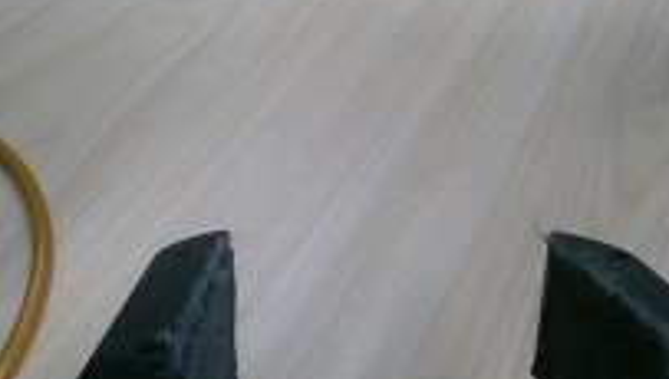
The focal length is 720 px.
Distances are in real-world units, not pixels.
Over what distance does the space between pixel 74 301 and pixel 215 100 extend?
0.087m

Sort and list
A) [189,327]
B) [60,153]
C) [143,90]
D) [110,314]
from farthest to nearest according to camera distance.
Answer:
[143,90], [60,153], [110,314], [189,327]

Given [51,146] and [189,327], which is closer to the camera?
[189,327]

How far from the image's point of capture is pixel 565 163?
0.749 feet

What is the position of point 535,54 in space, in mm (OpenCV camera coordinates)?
(74, -49, 268)

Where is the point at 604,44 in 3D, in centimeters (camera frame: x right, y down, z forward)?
(10.2, -5.4, 27.4)

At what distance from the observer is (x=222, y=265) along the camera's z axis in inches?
3.92

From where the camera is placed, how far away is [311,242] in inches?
7.92

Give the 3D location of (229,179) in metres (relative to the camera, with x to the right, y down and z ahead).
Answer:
(-0.032, -0.003, 0.217)

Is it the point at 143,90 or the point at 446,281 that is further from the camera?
the point at 143,90

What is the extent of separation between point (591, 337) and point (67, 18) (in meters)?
0.240

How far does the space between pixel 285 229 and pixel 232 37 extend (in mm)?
94

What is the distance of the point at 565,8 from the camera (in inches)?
11.42

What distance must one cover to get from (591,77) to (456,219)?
0.089 meters

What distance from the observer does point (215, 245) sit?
100 millimetres

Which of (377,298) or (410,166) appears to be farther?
(410,166)

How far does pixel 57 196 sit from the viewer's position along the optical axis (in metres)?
0.210

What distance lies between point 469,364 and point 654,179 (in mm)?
94

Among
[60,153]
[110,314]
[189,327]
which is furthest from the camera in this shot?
[60,153]

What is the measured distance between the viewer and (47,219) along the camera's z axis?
0.660ft

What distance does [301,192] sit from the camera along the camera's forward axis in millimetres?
214

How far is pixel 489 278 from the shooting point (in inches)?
7.69

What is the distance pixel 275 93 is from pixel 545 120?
0.091 metres
